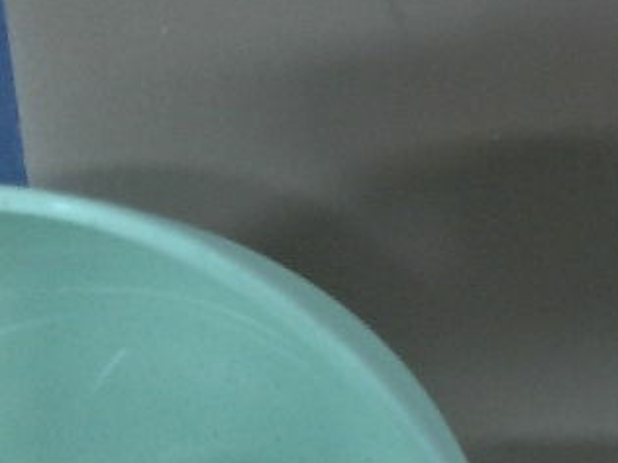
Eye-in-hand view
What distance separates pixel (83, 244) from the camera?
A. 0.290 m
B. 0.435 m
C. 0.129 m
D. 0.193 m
D. 0.193 m
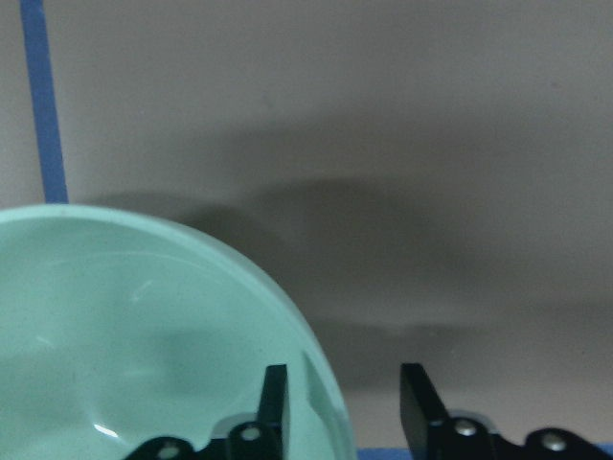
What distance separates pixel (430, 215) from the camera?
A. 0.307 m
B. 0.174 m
B. 0.174 m
